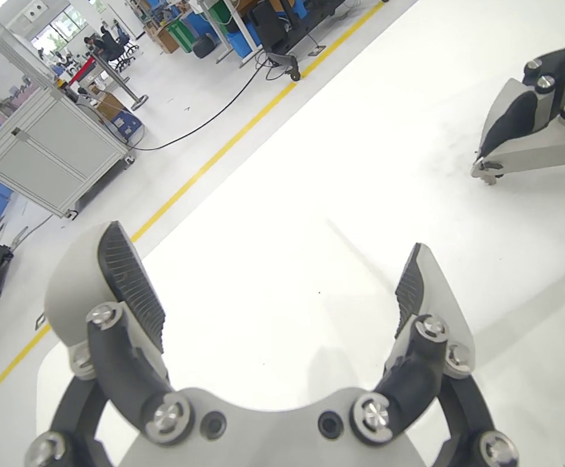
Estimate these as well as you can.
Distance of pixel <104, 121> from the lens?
290.1 centimetres
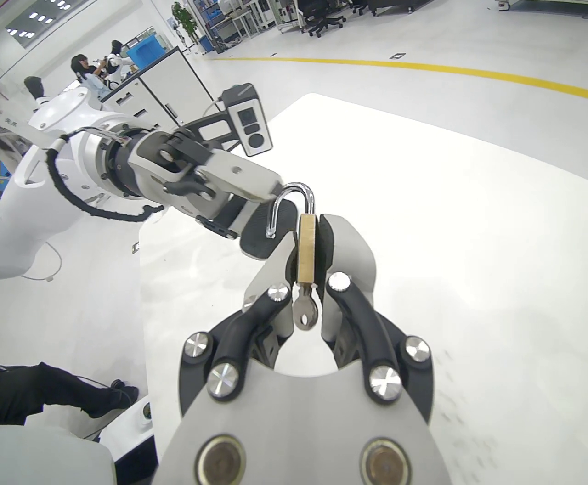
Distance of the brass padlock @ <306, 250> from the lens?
10.9 centimetres
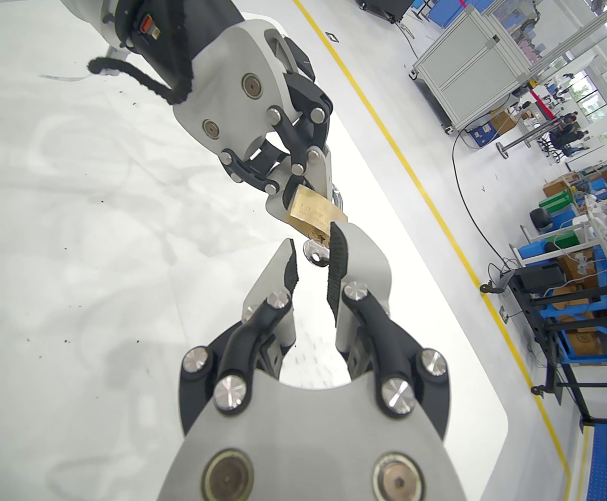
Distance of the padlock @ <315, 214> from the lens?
15.5 centimetres
